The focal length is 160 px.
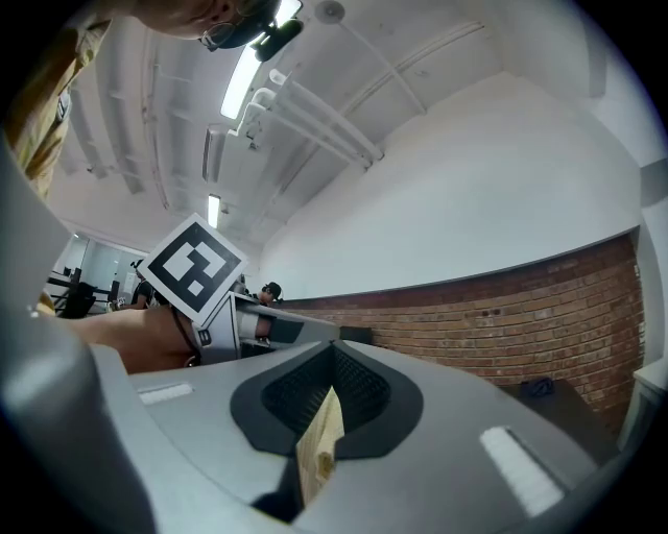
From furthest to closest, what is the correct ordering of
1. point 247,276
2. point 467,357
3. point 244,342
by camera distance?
1. point 247,276
2. point 467,357
3. point 244,342

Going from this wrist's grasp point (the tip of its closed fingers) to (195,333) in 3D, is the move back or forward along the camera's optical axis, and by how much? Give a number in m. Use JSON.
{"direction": "back", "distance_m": 0.019}

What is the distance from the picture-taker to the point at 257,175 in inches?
65.67

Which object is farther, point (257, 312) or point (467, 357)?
point (467, 357)

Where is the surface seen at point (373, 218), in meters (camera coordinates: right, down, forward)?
(0.368, -0.434, 1.432)

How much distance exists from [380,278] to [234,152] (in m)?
1.978

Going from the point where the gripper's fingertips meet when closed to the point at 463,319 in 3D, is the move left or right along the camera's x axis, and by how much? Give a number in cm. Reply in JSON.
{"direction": "right", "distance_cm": 82.8}

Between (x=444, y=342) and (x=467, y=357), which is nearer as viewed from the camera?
(x=467, y=357)

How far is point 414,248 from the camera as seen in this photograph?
1063 millimetres

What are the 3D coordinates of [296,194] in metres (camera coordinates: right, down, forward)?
(-0.632, -1.189, 2.512)

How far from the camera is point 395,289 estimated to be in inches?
44.93

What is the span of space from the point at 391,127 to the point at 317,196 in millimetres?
1462

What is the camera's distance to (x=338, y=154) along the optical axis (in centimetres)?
144.3

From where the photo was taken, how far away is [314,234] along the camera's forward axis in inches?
87.91

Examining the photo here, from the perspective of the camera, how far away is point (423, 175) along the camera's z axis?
42.65 inches

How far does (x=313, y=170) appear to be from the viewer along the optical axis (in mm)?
2045

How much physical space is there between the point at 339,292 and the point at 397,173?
128.6 cm

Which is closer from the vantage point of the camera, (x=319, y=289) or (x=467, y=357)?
(x=467, y=357)

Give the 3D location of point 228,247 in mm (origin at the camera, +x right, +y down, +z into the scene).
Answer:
(-86, -14, 114)

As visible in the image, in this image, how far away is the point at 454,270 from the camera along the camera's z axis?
0.824 metres

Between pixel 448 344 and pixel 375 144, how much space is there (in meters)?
2.141

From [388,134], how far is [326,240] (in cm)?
150.1

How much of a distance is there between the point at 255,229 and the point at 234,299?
4.147 metres

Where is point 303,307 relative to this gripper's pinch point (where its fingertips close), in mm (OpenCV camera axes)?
(-463, 599, 2219)

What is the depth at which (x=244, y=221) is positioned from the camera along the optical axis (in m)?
3.416

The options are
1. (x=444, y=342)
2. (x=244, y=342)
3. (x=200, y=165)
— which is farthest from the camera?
(x=200, y=165)

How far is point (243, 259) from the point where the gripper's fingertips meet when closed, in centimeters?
8.9
